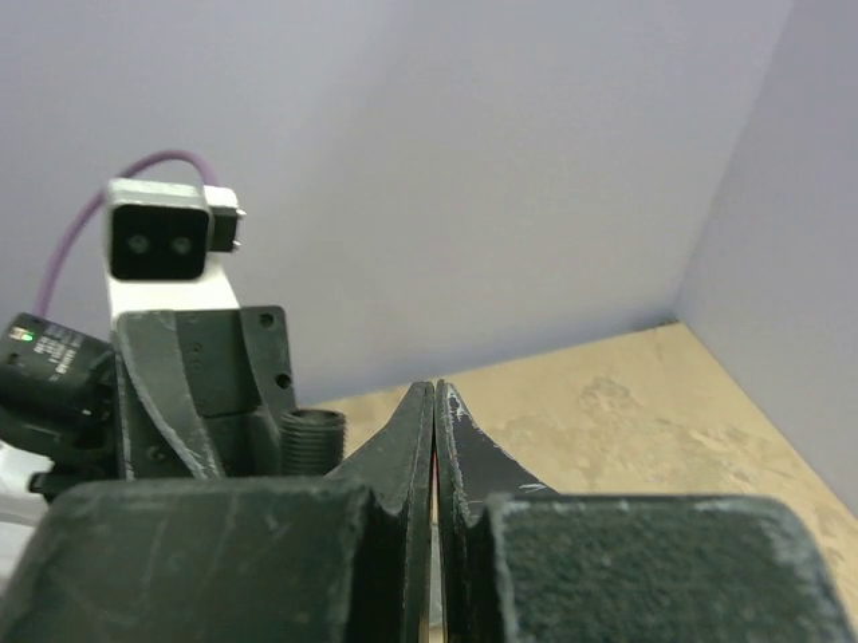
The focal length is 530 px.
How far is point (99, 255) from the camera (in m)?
0.576
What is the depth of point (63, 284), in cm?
58.9
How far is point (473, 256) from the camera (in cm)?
71.6
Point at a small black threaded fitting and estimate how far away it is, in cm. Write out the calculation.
Position in the image: (314, 432)
Edge pixels: (283, 442), (343, 442)
Span in the image = 343 - 283 = 60 px
Physical span ~ 2.4 cm
Distance = focal length * physical span / span in the image = 530 * 2.4 / 60 = 21.2 cm
